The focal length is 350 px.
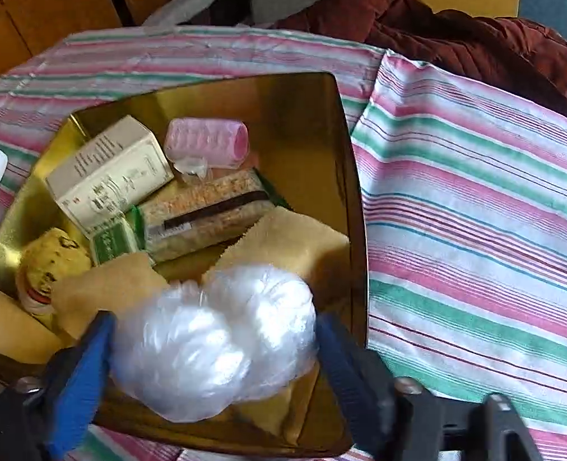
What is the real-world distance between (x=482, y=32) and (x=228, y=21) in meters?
0.81

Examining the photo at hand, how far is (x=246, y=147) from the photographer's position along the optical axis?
28.9 cm

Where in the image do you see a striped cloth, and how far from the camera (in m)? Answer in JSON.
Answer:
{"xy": [503, 194], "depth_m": 0.255}

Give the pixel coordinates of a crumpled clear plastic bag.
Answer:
(218, 335)

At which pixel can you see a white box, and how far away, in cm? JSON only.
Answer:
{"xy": [106, 173], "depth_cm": 24.0}

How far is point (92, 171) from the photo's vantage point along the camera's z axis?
235mm

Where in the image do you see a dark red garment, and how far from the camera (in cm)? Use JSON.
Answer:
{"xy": [477, 44], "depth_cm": 39.6}

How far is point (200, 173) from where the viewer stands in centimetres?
26.9

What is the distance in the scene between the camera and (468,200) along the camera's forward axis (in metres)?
0.25

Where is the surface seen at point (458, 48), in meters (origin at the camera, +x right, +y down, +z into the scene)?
(0.262, -0.249, 0.396)

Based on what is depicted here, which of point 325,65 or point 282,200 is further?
point 325,65

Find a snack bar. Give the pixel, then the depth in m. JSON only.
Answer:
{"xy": [207, 215], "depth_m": 0.236}

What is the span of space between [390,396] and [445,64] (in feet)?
1.55

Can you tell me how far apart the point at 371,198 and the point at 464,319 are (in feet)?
0.39

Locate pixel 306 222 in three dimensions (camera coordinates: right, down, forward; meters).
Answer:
(0.013, -0.004, 0.192)

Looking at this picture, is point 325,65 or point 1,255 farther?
point 325,65

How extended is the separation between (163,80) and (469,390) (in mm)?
461

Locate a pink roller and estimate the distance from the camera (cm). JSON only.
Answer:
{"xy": [207, 141], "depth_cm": 27.1}

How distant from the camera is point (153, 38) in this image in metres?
0.49

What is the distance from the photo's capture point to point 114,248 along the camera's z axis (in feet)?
0.69

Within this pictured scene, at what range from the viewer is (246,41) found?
43.1 cm

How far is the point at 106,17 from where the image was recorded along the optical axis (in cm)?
91.3

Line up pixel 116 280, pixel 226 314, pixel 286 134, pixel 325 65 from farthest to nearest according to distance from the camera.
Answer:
pixel 325 65
pixel 286 134
pixel 116 280
pixel 226 314
